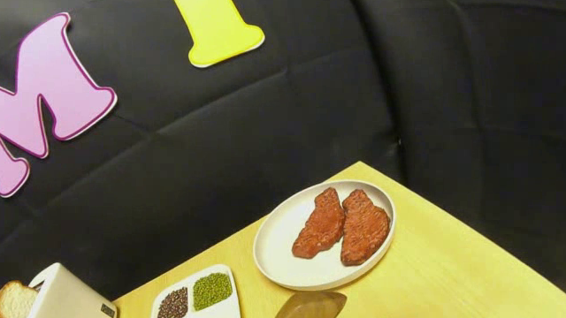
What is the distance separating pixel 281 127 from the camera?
63.3 centimetres

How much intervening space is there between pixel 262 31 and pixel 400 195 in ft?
1.564

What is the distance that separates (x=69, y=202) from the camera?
0.461m

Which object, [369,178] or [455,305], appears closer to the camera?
[455,305]

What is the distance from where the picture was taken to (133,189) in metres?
0.520

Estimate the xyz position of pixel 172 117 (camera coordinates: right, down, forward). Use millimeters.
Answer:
(-220, -100, 531)

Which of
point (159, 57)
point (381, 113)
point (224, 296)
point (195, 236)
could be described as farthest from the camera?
point (381, 113)

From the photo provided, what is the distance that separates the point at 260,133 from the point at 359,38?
396mm

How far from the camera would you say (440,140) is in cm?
66.4

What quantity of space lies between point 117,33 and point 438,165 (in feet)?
2.821

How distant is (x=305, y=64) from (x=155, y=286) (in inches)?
24.28

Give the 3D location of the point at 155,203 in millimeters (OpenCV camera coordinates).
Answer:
(-269, 97, 543)

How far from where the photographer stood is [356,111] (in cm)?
70.7

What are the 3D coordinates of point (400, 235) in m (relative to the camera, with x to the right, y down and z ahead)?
(0.148, 0.105, 0.321)

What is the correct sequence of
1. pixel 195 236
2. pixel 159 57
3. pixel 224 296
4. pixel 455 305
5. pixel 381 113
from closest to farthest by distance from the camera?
pixel 455 305
pixel 224 296
pixel 159 57
pixel 195 236
pixel 381 113

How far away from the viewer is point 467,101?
560 mm

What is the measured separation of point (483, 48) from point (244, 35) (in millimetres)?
523

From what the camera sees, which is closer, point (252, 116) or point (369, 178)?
point (369, 178)

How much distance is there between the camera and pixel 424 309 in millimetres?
215

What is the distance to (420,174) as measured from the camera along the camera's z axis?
76.0cm

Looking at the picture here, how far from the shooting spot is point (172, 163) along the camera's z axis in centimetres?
54.7

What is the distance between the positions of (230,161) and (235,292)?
0.333 metres
